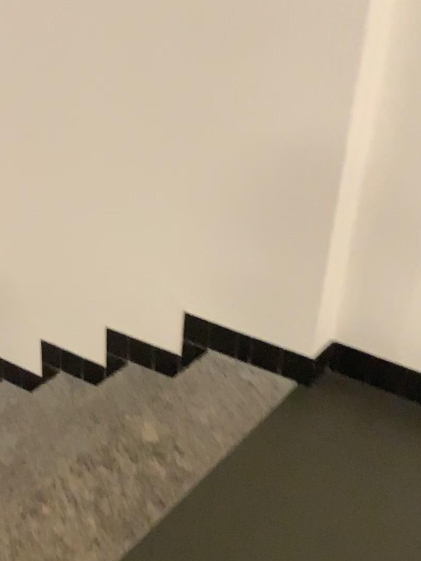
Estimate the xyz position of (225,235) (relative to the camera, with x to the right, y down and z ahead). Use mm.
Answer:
(41, -129, 2407)

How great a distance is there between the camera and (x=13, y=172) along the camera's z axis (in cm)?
277

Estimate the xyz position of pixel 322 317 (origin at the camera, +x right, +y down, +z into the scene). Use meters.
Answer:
(0.32, 0.11, 2.41)

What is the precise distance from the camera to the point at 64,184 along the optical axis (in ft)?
8.77

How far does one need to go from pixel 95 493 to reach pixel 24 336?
3.98 feet

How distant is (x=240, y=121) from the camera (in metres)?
2.25

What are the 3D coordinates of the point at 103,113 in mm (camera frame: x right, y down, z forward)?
(-318, -494, 2486)

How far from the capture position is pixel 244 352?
2537 mm

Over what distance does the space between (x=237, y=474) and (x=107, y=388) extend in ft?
2.00

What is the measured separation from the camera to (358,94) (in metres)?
2.17

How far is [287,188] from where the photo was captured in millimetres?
2238

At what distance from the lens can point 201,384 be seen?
241 cm

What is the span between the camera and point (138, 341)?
9.00 feet

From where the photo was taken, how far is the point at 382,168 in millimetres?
2230
